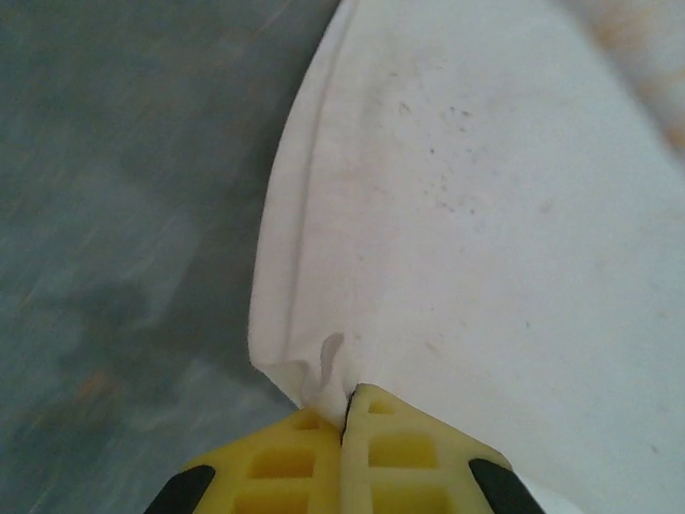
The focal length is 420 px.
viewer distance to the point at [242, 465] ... 6.6 cm
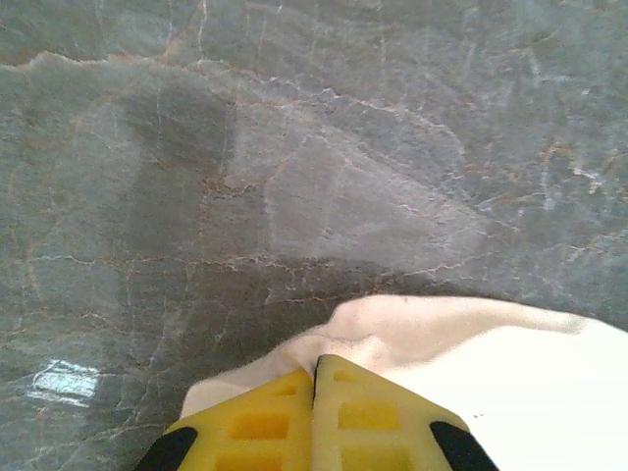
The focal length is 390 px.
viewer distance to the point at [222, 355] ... 13.7 cm
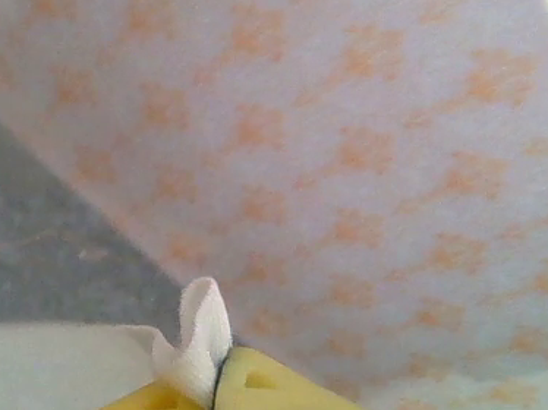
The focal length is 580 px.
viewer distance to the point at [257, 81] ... 49.6 cm
